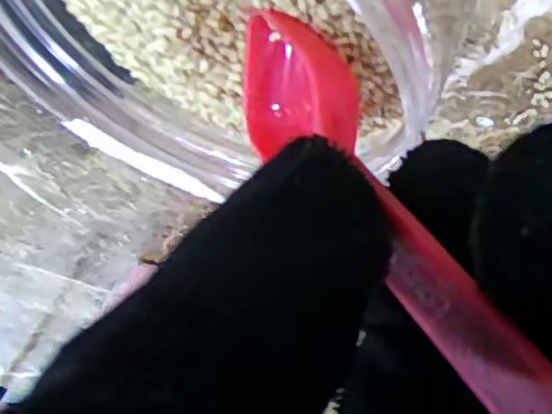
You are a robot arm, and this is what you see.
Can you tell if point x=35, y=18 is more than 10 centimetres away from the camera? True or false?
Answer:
True
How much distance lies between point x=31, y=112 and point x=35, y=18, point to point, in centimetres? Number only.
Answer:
19.8
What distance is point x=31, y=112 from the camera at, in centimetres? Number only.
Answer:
34.6
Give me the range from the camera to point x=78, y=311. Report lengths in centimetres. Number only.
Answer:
54.1
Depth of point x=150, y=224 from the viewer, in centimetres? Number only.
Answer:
39.5
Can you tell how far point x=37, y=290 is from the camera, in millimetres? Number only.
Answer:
534
